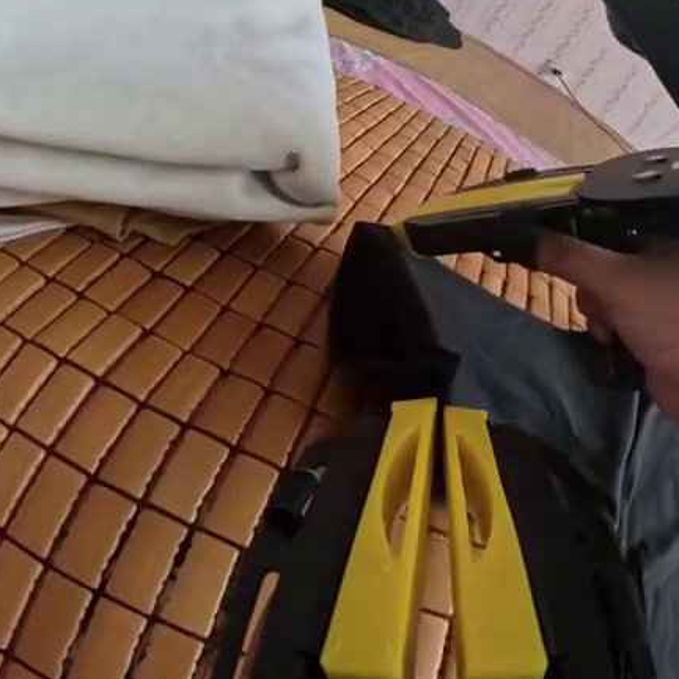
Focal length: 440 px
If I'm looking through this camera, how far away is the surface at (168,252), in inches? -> 11.3in.
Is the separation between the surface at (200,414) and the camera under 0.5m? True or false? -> True.
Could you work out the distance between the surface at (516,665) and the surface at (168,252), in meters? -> 0.294m.
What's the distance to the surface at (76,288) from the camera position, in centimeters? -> 24.9cm.
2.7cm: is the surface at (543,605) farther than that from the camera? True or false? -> True.
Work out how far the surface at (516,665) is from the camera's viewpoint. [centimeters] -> 5.1cm.
